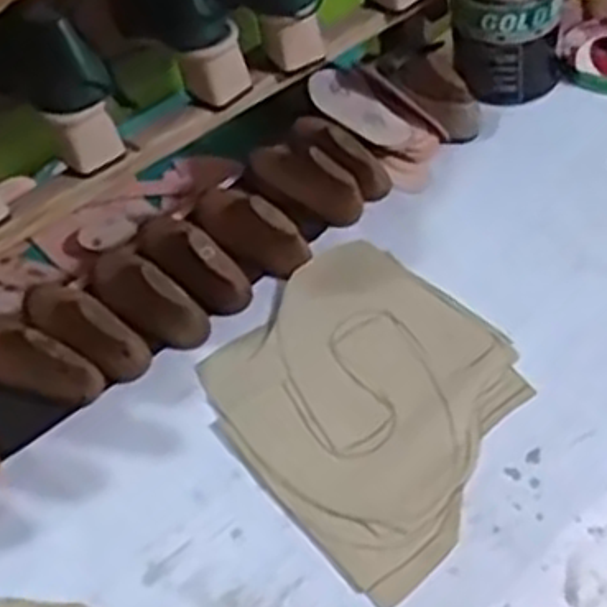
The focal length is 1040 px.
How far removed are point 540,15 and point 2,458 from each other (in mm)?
611

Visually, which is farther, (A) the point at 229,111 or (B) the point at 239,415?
(A) the point at 229,111

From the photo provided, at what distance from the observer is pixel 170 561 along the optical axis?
0.774 m

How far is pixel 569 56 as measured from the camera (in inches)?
40.72

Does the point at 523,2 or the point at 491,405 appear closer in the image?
the point at 491,405

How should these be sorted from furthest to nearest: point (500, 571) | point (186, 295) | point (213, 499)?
point (186, 295) → point (213, 499) → point (500, 571)

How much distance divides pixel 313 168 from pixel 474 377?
0.253 meters

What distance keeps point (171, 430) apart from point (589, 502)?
1.080 feet

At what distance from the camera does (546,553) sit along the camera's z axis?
0.725m

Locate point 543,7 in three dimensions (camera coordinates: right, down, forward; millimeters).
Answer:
(224, -277, 944)

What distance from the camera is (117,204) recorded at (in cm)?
119.1

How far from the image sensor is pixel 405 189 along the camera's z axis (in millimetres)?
971

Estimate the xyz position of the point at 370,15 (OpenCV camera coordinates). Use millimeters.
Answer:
(65, -277, 983)

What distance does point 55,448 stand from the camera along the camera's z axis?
84.8 centimetres

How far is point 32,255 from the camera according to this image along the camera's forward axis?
1.188 m

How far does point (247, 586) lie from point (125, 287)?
28.1 cm

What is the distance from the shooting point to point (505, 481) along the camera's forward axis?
76.4 centimetres

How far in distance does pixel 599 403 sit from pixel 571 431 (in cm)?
3.1

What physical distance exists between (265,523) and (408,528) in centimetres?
10.6

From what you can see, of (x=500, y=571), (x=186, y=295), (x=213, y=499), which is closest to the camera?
(x=500, y=571)

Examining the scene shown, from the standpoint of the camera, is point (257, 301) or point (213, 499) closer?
point (213, 499)

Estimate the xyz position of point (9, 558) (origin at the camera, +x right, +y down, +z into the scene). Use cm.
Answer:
(-21.5, 18.6, 79.0)

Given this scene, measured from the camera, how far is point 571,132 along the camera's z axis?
98.2cm
